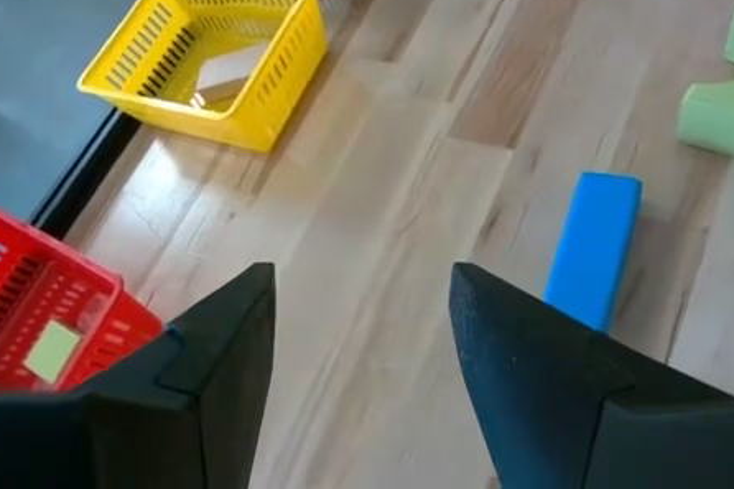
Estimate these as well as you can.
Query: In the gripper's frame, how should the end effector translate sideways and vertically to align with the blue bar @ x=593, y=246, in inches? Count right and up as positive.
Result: (4.0, -1.5)
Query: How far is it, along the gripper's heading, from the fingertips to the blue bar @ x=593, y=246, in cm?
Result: 10.2
